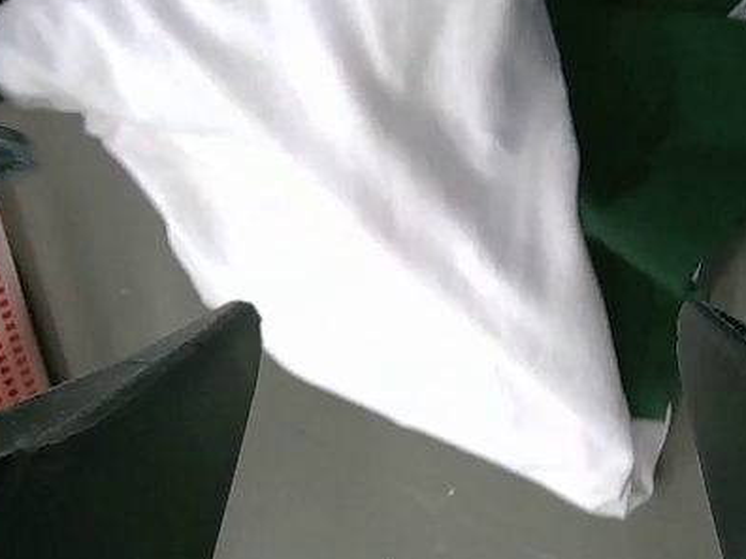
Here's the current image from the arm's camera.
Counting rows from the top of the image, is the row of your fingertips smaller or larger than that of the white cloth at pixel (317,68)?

Larger

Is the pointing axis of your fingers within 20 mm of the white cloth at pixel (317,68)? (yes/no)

No

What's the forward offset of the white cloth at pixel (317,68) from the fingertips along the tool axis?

0.066 m

